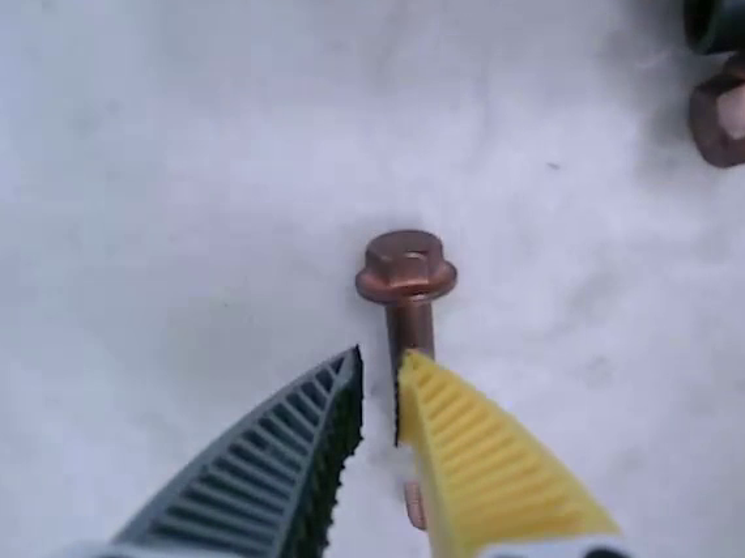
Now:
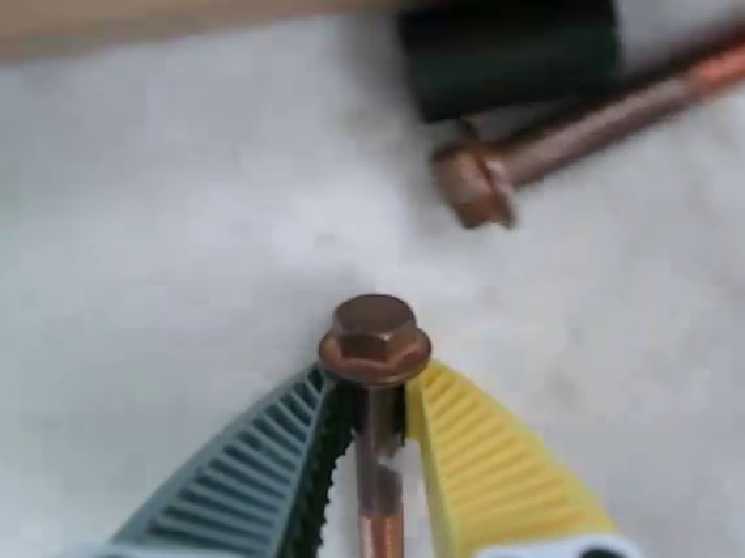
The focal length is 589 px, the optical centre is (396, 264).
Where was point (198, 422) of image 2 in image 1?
[274, 330]
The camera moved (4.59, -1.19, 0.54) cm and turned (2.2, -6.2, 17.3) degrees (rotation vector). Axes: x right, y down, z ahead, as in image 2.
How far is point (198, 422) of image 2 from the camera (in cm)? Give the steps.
Same point in image 1: (274, 330)
Lens distortion: small
Without the rotation = (274, 330) rotated by (-2.2, 6.2, -17.3) degrees = (366, 375)
Disparity in x = 366 - 198 = 168 px
Pixels from centre = 366 - 396 = -30 px
Depth = (focal length * move right - pixels from centre * move ahead) / disparity = (589 * 4.59 - (-30) * 0.54) / 168 = (2703.51 - (-16.2)) / 168 = 2719.71 / 168 = 16.2 cm
